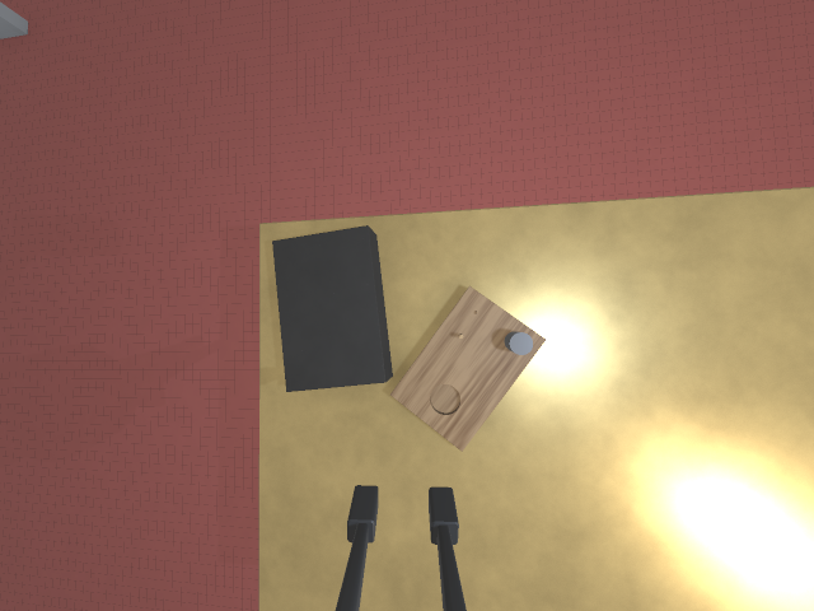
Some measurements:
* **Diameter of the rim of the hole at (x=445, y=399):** 0.04 m
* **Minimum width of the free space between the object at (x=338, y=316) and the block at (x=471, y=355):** 0.01 m
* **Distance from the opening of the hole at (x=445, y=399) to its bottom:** 0.01 m
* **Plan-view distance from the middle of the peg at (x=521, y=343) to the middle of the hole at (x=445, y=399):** 0.10 m
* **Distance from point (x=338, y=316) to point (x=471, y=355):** 0.16 m
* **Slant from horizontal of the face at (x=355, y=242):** 0°
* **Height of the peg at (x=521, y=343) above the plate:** 0.04 m
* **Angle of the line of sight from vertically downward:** 9°
